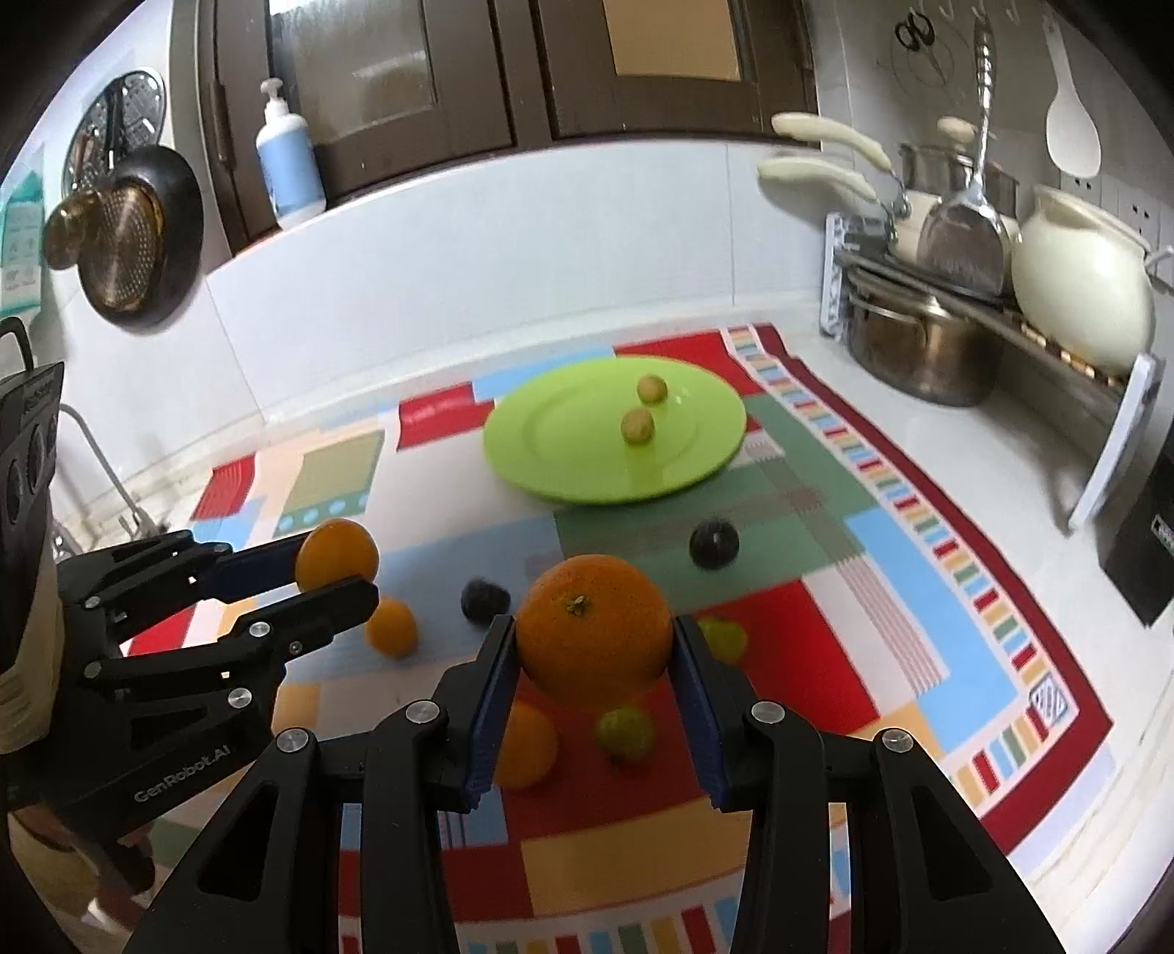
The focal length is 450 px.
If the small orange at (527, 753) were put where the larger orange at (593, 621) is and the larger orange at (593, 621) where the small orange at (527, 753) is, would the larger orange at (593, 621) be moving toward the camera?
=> No.
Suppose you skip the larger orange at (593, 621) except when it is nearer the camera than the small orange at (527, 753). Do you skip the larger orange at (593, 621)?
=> No.
